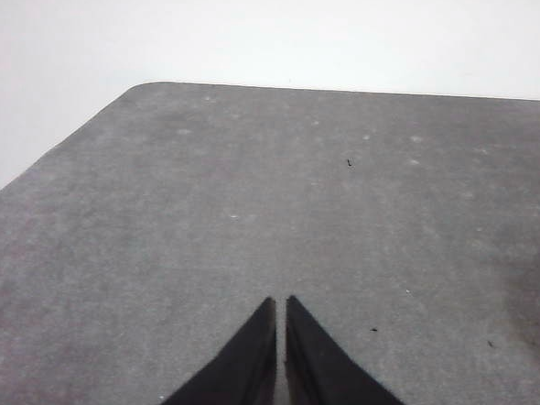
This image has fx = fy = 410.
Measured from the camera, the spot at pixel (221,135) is 0.548 metres away.
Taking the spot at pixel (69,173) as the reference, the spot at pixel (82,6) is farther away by 0.223 metres.
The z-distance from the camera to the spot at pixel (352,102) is 0.676 metres.
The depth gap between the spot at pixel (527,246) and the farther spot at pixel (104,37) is 0.345 metres.
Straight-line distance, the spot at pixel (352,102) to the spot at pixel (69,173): 0.435 metres.
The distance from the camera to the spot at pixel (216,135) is 0.548 metres.
